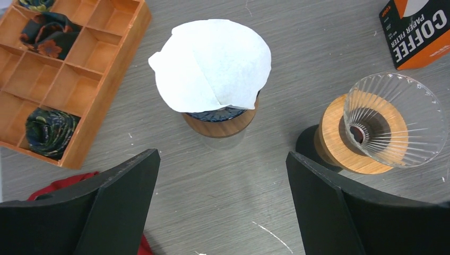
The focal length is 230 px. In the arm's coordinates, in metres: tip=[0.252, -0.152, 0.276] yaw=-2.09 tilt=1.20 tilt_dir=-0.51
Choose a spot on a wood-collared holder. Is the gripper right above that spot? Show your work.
Wood-collared holder: pixel (323, 144)
Where the gripper would land: (227, 187)
Gap right in the image ≈ 0.117 m
Gap up in the image ≈ 0.038 m
Image right, in the arm's axes = (cos(yaw), sin(yaw)) = (cos(-2.09), sin(-2.09)) = (-0.496, -0.868)
Image up, in the arm's axes = (-sin(yaw), cos(yaw)) = (0.868, -0.496)
Move = gap right × image right + gap up × image up = 0.117 × (-0.496, -0.868) + 0.038 × (0.868, -0.496) = (-0.025, -0.120) m
New position = tip + move = (0.252, -0.152) + (-0.025, -0.120) = (0.227, -0.272) m
Length of the move = √((-0.025)² + (-0.120)²) = 0.123 m
Lined up (within 0.02 m)? 0.123 ≥ 0.02, so no
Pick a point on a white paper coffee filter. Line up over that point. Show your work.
White paper coffee filter: pixel (210, 65)
Where the gripper would land: (227, 187)
Gap right in the image ≈ -0.011 m
Gap up in the image ≈ 0.094 m
Image right, in the arm's axes = (cos(yaw), sin(yaw)) = (cos(-2.09), sin(-2.09)) = (-0.496, -0.868)
Image up, in the arm's axes = (-sin(yaw), cos(yaw)) = (0.868, -0.496)
Move = gap right × image right + gap up × image up = -0.011 × (-0.496, -0.868) + 0.094 × (0.868, -0.496) = (0.087, -0.037) m
New position = tip + move = (0.252, -0.152) + (0.087, -0.037) = (0.339, -0.189) m
Length of the move = √(0.087² + (-0.037)²) = 0.095 m
Lined up already (within 0.02 m)? 0.095 ≥ 0.02, so no
